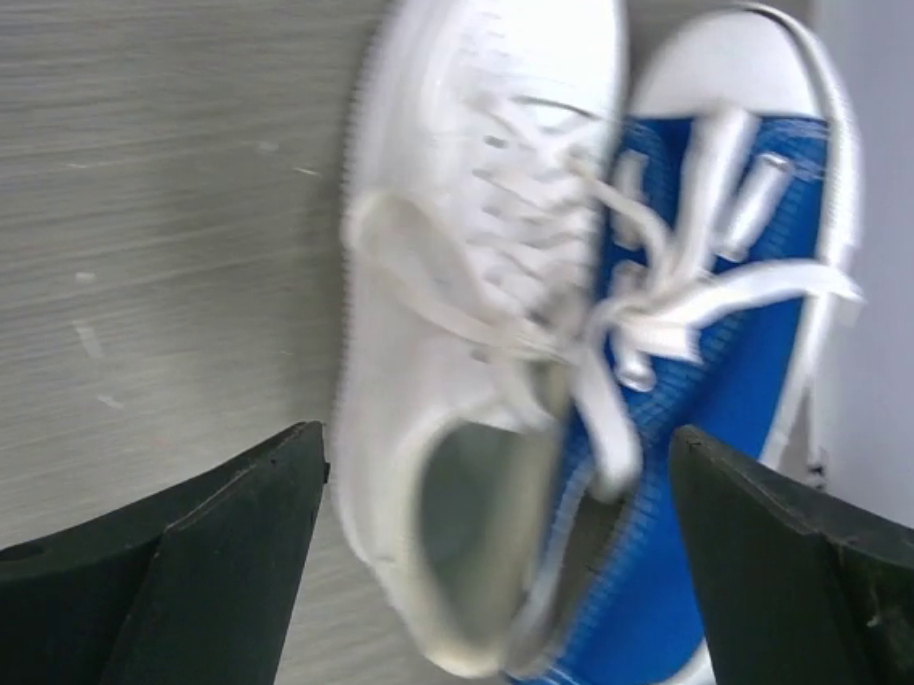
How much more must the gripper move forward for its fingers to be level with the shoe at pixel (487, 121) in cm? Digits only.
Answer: 12.5
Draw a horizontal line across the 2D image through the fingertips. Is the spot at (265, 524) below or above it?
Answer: below
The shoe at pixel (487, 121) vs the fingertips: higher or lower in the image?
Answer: higher
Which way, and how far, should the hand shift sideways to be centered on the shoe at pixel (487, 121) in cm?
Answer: 0.3 left
